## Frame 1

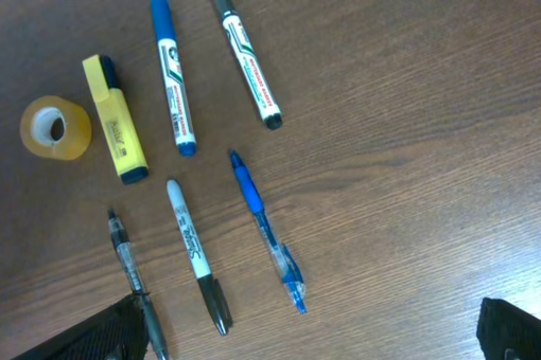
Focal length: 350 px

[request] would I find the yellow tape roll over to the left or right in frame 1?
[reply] Left
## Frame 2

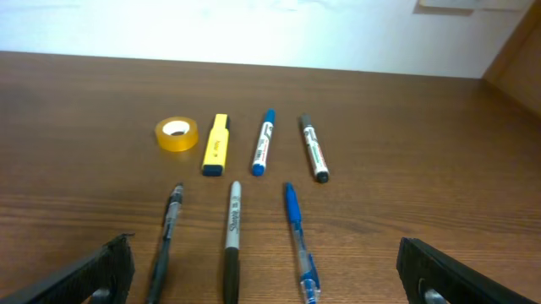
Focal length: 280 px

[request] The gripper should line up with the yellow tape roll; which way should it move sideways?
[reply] Left
